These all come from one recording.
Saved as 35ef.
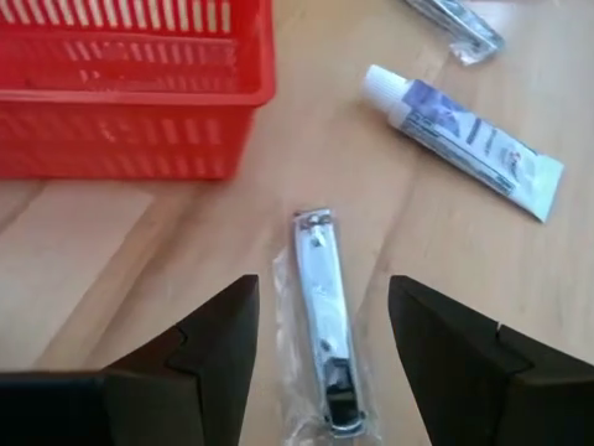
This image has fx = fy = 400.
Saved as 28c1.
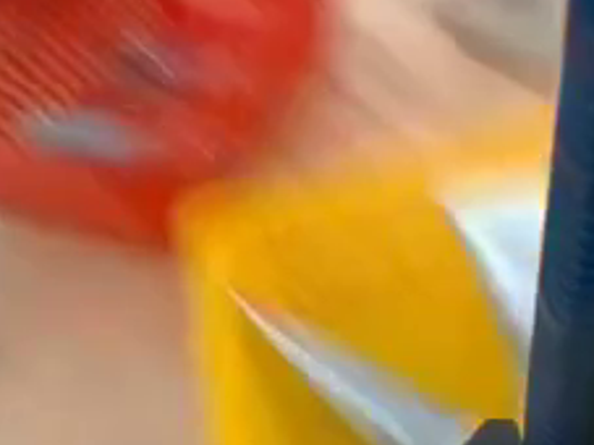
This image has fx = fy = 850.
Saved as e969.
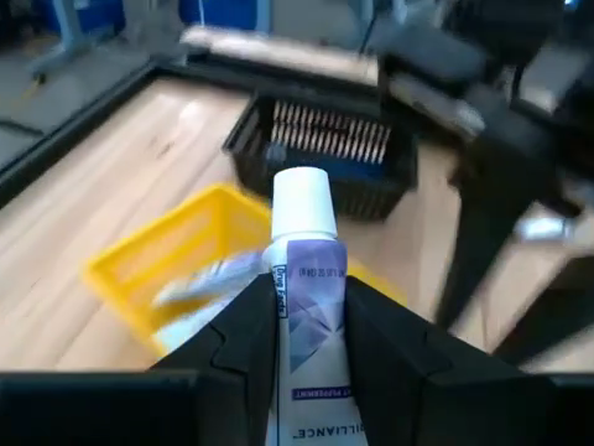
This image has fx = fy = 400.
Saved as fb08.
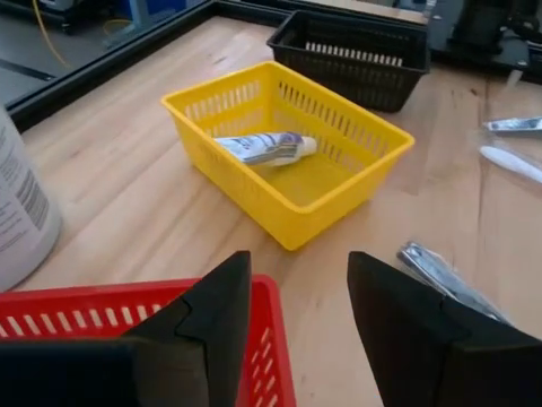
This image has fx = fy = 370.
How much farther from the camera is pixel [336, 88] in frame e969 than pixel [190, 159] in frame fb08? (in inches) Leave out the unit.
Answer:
8.0
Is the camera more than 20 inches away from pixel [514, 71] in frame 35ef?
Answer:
no
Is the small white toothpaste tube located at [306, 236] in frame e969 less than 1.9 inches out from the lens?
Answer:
no
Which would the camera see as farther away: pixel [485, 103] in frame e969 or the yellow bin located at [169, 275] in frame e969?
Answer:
yellow bin located at [169, 275] in frame e969
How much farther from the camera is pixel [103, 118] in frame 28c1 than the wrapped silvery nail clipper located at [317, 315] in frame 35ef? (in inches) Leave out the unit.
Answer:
8.9
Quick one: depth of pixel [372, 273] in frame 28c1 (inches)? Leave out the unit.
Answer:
10.4
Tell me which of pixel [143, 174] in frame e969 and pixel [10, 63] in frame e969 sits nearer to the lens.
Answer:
pixel [143, 174] in frame e969
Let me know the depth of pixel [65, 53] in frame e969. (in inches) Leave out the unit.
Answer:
90.0
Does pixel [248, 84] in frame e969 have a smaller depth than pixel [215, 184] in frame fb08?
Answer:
no
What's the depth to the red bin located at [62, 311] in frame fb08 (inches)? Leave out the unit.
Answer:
6.2
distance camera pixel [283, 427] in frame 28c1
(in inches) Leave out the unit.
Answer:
8.5
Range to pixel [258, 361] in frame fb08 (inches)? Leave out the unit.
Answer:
6.7
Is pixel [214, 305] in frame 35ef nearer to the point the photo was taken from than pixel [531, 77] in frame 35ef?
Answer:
yes
